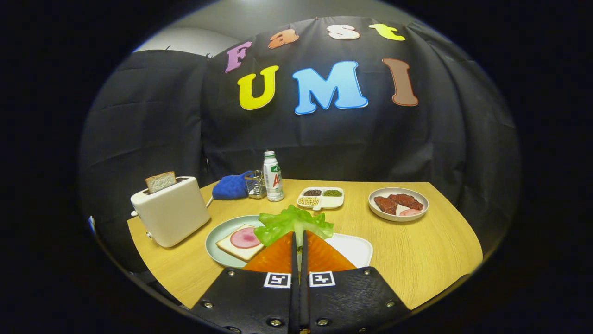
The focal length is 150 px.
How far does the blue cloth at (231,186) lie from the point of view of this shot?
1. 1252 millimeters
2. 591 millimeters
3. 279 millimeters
2.
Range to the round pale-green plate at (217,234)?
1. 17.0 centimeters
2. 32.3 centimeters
2.
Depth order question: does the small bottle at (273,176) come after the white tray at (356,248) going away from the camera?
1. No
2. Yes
2.
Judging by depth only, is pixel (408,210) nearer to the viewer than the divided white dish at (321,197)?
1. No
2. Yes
2.
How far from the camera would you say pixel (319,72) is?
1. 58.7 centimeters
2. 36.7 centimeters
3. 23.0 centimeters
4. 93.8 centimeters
1.
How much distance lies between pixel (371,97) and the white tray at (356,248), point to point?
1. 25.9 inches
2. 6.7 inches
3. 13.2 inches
1.
